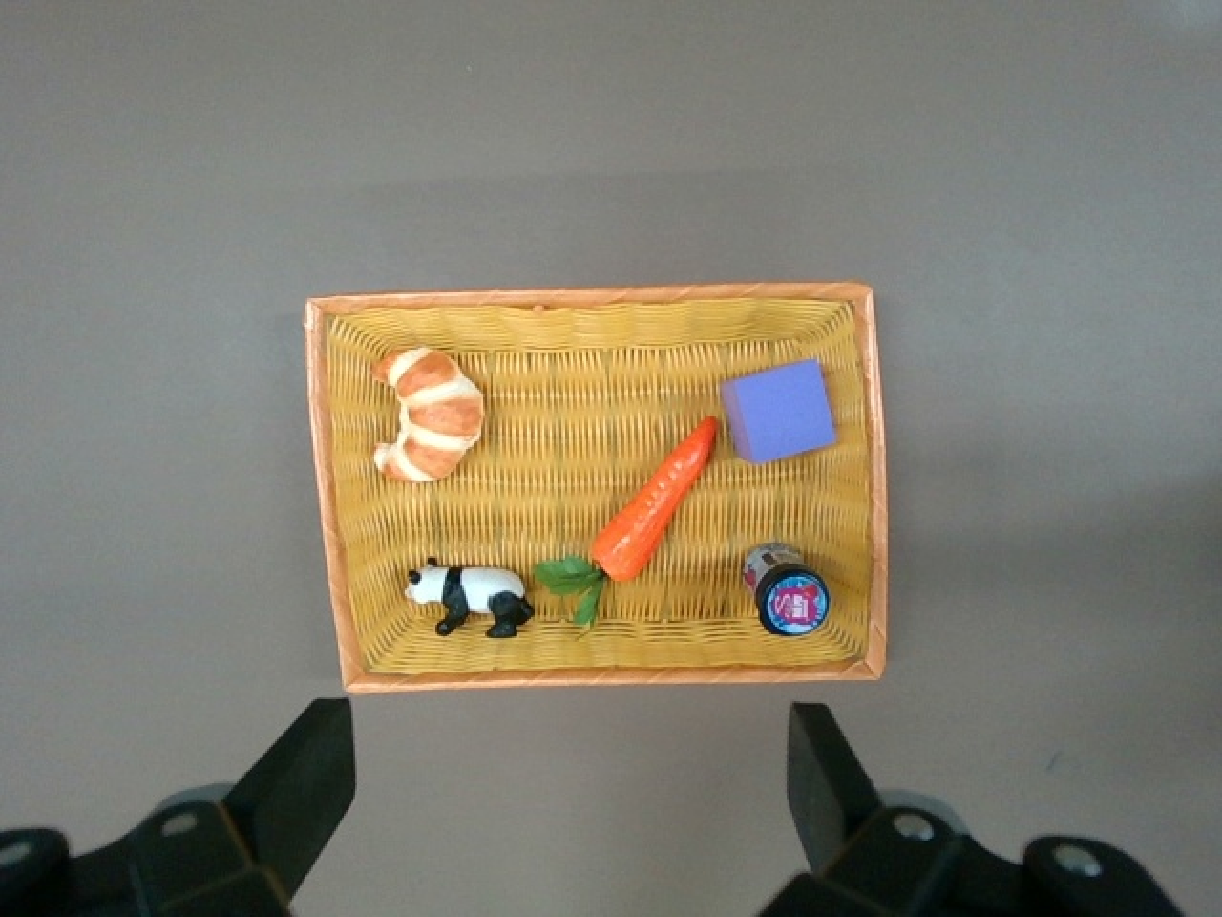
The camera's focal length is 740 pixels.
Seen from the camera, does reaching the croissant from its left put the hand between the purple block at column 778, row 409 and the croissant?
no

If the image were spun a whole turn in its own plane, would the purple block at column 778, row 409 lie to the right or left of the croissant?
right

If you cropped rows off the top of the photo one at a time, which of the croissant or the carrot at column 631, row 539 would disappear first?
the croissant

